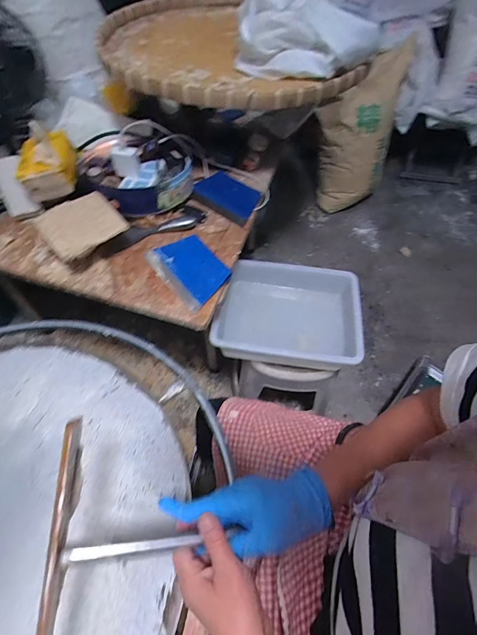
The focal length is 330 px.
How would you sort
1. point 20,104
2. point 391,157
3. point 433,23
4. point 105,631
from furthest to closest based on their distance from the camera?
point 391,157 > point 433,23 > point 20,104 > point 105,631

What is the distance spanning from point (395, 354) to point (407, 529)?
42.92 inches

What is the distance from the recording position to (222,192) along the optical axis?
0.833 metres

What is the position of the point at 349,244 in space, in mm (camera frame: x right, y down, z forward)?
(512, -335, 1502)

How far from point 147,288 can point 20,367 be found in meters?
0.261

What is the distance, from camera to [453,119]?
53.35 inches

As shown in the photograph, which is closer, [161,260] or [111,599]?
[111,599]

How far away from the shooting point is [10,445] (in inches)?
19.58

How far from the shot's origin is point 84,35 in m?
0.969

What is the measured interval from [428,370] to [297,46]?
3.240ft

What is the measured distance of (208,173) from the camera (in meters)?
0.896

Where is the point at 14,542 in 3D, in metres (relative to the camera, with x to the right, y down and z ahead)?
(-0.303, 0.304, 0.442)

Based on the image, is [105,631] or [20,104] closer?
[105,631]

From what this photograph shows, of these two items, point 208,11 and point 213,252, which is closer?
point 213,252

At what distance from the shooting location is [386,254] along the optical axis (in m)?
1.484

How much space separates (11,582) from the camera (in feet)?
1.374

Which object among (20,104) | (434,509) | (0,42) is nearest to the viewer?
(434,509)

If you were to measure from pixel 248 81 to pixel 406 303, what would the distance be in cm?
104.1

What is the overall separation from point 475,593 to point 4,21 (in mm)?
1242

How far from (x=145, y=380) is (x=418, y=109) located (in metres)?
1.577

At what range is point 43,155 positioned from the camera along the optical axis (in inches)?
27.06

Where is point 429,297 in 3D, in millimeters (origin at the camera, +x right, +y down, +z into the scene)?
(807, -86, 1383)

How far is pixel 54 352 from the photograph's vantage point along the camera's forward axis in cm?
57.4
